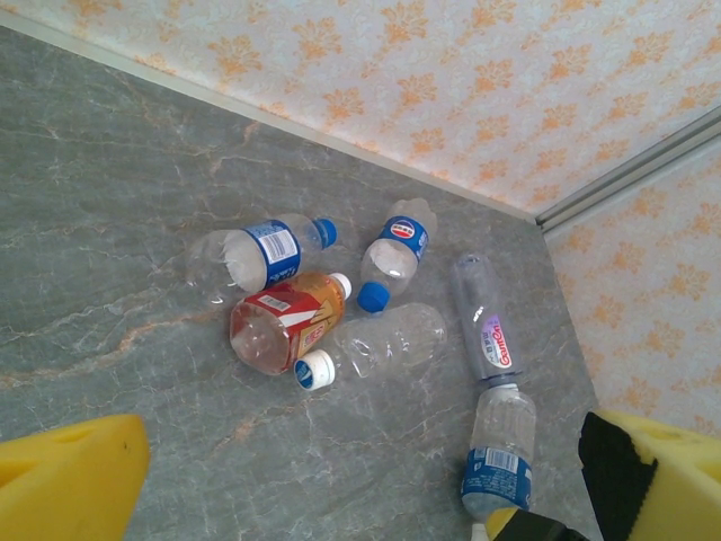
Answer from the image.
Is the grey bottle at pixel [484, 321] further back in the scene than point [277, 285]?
yep
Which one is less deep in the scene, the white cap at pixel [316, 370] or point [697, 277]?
the white cap at pixel [316, 370]
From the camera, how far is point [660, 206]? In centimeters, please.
69.8 cm
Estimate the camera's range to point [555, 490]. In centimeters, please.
52.9 cm
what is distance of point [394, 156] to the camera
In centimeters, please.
65.5 cm
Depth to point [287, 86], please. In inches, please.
20.7 in
